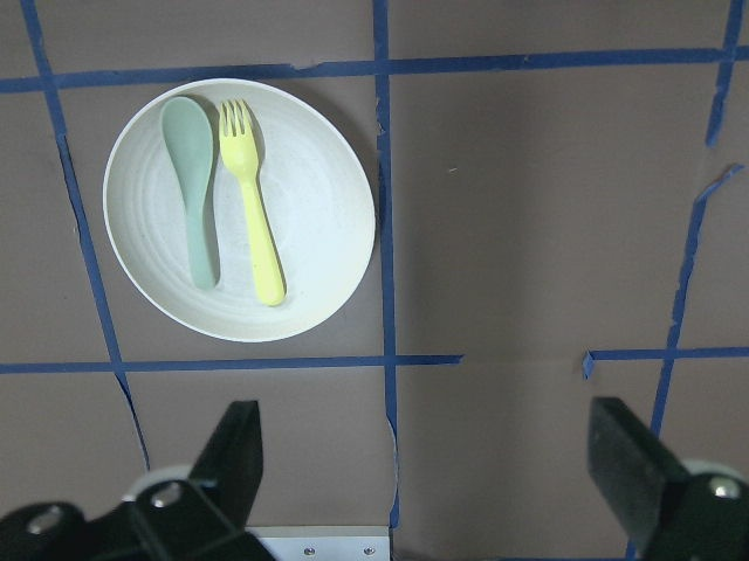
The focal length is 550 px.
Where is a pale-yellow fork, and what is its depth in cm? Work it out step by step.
Position in the image: (253, 233)
Endpoints: (232, 101), (269, 306)
Span in the image = sqrt((269 - 232)^2 + (306 - 101)^2) = 208 px
True span: about 15.7 cm
Distance from the camera = focal length * true span / span in the image = 550 * 15.7 / 208 = 41.5 cm
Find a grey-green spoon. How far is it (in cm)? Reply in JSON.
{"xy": [196, 193], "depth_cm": 40.3}
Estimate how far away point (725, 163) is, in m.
0.405
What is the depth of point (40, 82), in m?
0.391
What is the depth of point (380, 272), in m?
0.443
